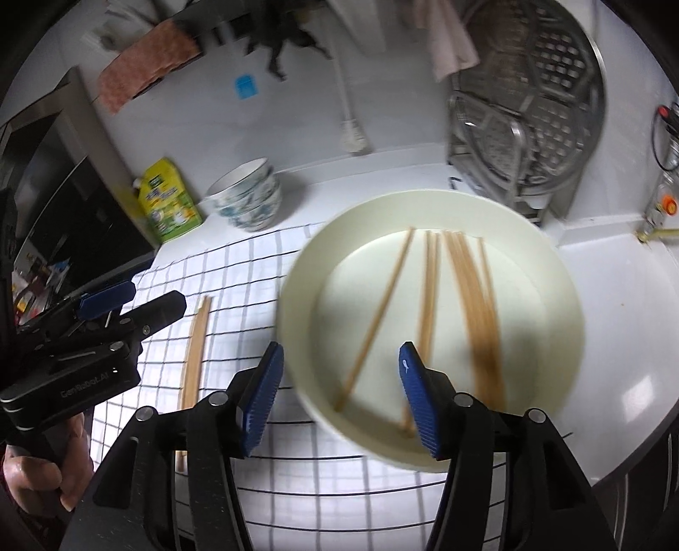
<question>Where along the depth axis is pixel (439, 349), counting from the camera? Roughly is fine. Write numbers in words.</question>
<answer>twenty-three centimetres</answer>
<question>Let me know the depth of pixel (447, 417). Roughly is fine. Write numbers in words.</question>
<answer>seven centimetres</answer>
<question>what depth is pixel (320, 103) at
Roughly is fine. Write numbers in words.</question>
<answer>thirty-seven centimetres</answer>
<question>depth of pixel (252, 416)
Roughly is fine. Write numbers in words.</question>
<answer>seven centimetres</answer>
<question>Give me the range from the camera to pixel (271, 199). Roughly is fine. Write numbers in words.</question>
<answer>thirty-nine centimetres</answer>
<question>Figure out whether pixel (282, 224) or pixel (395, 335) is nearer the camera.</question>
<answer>pixel (395, 335)</answer>
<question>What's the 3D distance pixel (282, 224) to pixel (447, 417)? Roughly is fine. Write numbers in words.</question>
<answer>forty-one centimetres</answer>
